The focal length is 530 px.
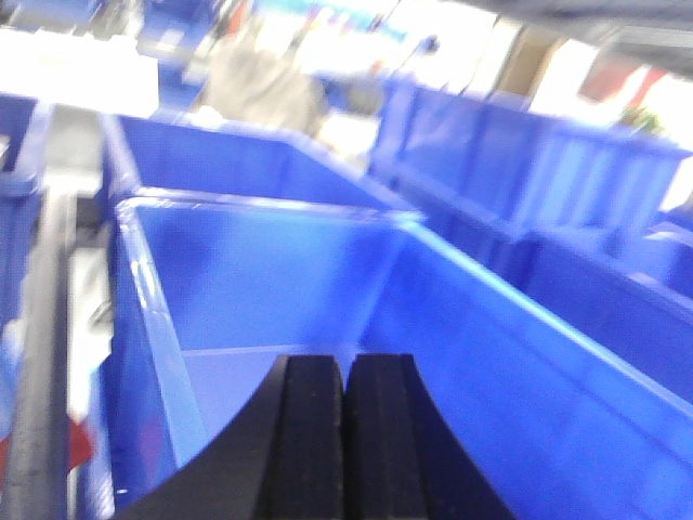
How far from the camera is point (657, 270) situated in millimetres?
905

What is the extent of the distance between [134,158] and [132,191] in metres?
0.389

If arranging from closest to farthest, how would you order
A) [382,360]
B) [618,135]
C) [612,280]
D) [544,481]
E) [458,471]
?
[458,471] < [382,360] < [544,481] < [612,280] < [618,135]

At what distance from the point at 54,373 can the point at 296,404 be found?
1.517 feet

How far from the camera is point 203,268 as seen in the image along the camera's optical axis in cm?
53.0

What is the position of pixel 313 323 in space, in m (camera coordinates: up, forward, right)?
(-0.100, 0.620, -0.024)

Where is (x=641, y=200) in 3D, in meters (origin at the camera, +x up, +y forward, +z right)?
(0.060, 0.896, 0.508)

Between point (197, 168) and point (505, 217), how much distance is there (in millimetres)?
505

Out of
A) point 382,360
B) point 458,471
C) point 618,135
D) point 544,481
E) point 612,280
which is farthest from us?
point 618,135

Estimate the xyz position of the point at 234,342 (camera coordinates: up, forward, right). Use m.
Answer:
(-0.114, 0.581, -0.108)

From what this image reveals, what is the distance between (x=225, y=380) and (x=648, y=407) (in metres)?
0.370

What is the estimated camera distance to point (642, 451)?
377 millimetres

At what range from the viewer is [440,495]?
7.5 centimetres

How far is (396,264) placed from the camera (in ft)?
2.069

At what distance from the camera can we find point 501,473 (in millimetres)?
469

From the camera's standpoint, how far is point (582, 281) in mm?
701

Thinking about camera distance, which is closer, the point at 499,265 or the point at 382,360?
the point at 382,360

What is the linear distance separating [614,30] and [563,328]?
110.5cm

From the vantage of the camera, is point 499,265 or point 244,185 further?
point 244,185

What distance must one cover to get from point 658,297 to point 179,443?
0.575 meters

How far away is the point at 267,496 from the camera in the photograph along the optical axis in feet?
0.247

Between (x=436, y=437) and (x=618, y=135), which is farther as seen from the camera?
(x=618, y=135)

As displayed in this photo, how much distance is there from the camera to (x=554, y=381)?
1.433 ft
